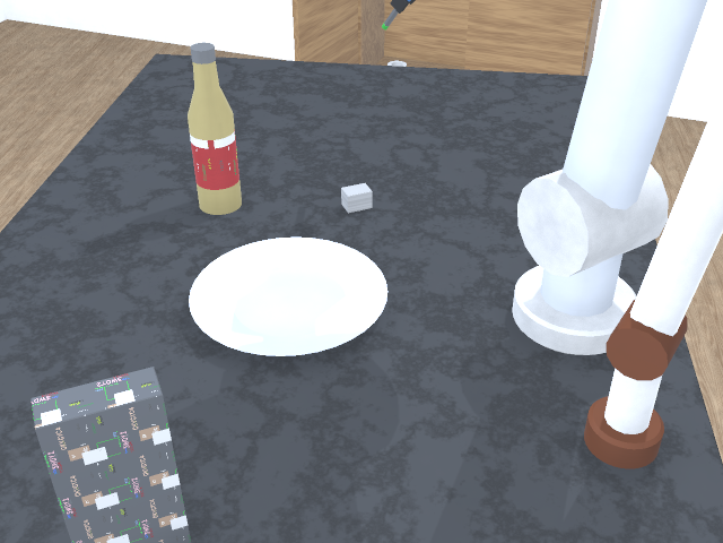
Prompt: What's the distance to the bottle near (212, 137) from the camera position, in cm? A rough figure will do.
Response: roughly 111 centimetres

Prompt: What's the distance to the block near (356, 197) from the camera position, in cm? A rough figure will do.
Response: roughly 118 centimetres

Prompt: What's the distance to the plate near (288, 296) from the camera position, in cm? A rough figure will do.
Response: roughly 102 centimetres

Prompt: What's the distance to pixel (599, 76) from the camera position, in cm? A rough figure will do.
Response: roughly 78 centimetres

Prompt: What's the distance to pixel (200, 216) from the camera position, in cm? A rough figure will do.
Response: roughly 118 centimetres

Prompt: What's the distance to pixel (293, 299) from the camera position, in cm? A rough figure will do.
Response: roughly 102 centimetres

Prompt: dist the block near (356, 197) to the bottle near (212, 137), in cm? A rough figure will do.
Response: roughly 21 centimetres

